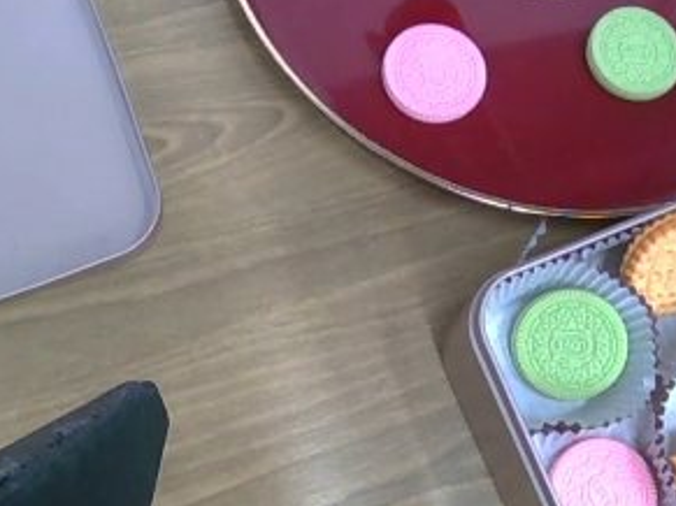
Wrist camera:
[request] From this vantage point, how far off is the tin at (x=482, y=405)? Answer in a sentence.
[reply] I'd estimate 32.4 cm.
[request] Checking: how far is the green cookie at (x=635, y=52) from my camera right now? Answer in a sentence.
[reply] That's 39.5 cm.
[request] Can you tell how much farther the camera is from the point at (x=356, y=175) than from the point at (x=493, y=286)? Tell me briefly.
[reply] Something like 7.0 cm.
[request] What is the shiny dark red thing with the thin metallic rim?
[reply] It looks like a round plate or tray.
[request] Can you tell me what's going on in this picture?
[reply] Pink and green cookies sit on a dark red plate, with more cookies in paper cups inside a metal tin, all on a wood-grain surface beside a grey lid-like panel.
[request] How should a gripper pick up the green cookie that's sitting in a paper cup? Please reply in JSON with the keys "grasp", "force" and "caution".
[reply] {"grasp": "pinch the cookie by its opposite edges from above", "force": "gentle", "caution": "avoid crushing the cookie or lifting the paper cup with it"}
